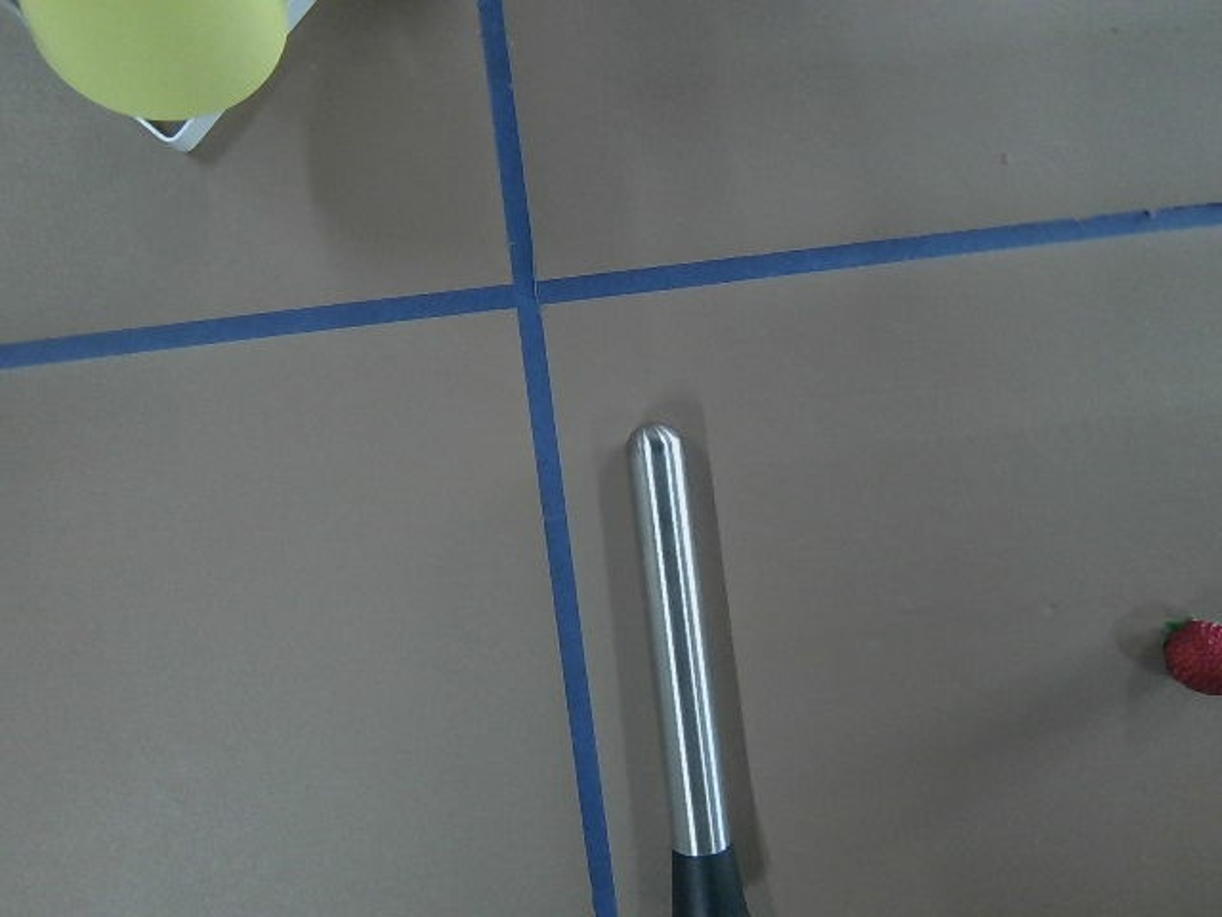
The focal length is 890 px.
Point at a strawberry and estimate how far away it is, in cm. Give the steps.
Pixel: (1194, 640)
Edges: (1192, 619), (1192, 688)
Size in pixels = 688 − 619 = 69 px
True size ≈ 2.8 cm
Distance = focal length × true size ÷ size in pixels = 890 × 2.8 ÷ 69 = 36.1 cm
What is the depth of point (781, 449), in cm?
37.3
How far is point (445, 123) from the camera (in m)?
0.360
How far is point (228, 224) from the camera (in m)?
0.358
